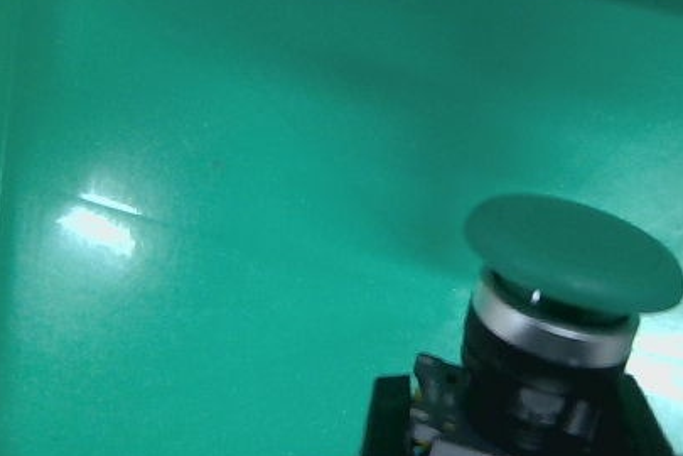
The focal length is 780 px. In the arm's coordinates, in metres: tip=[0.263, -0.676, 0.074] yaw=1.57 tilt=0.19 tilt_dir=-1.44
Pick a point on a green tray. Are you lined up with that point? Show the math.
Green tray: at (242, 22)
Spot straight below the gripper: (502, 423)
Gap right in the image ≈ -0.081 m
Gap up in the image ≈ 0.084 m
Image right, in the arm's axes = (cos(yaw), sin(yaw)) = (cos(1.57), sin(1.57)) = (0.001, 1.000)
Image up, in the arm's axes = (-sin(yaw), cos(yaw)) = (-1.000, 0.001)
Move = gap right · image right + gap up · image up = -0.081 · (0.001, 1.000) + 0.084 · (-1.000, 0.001) = (-0.084, -0.081) m
Goal = tip + move = (0.263, -0.676) + (-0.084, -0.081) = (0.179, -0.757) m
Distance to move = √((-0.084)² + (-0.081)²) = 0.117 m
Lined up (within 0.02 m)? 0.117 ≥ 0.02, so no
